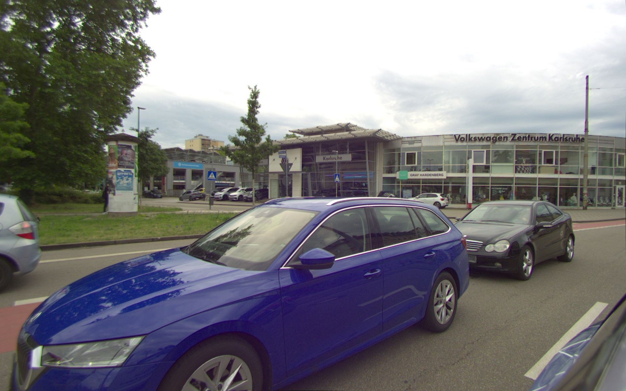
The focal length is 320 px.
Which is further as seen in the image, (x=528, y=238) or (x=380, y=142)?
(x=380, y=142)

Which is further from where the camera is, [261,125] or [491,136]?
[491,136]

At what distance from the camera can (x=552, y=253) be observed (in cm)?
716

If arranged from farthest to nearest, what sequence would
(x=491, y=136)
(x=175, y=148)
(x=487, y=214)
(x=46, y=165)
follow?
(x=175, y=148) > (x=491, y=136) > (x=46, y=165) > (x=487, y=214)

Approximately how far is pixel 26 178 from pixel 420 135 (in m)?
33.2

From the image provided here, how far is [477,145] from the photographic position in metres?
33.4

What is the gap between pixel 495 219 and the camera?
25.7 feet

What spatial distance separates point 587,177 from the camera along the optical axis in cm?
3072

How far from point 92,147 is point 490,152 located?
3771 centimetres

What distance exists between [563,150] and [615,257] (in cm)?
3331

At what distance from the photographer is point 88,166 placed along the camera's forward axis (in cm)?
2262

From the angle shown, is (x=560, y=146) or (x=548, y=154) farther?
(x=548, y=154)

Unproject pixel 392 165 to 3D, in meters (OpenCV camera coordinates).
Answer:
(9.31, -2.84, 36.00)

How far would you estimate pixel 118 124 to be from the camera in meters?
25.2

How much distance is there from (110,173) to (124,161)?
0.93 m

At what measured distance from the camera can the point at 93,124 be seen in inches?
925

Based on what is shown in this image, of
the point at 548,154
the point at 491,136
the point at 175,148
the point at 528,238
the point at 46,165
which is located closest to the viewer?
the point at 528,238

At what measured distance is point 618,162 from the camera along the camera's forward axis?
32.7 m

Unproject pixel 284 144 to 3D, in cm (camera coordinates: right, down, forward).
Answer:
(-307, -573, 4051)

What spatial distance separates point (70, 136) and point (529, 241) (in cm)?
3108

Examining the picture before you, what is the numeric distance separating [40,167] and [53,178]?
1.03 m

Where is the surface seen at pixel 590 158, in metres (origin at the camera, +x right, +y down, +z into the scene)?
(26.64, -3.01, 30.63)

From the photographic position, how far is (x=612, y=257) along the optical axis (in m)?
7.81
